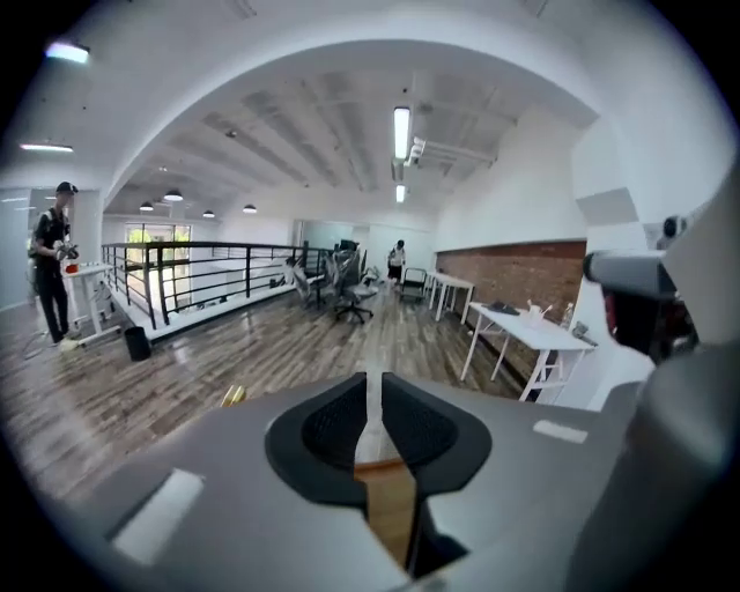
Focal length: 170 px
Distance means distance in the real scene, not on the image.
What's the length of the vector from pixel (282,201) to pixel (354,338)? Tell me briefly.
Answer: Best guess: 519 cm.
What's the length of the vector from pixel (380,293) to pixel (347,171)? Tell me briefly.
Answer: Best guess: 375 cm.
What's the length of the vector from pixel (282,303) to pixel (331,301)? Tell me briefly.
Answer: Best guess: 88 cm.
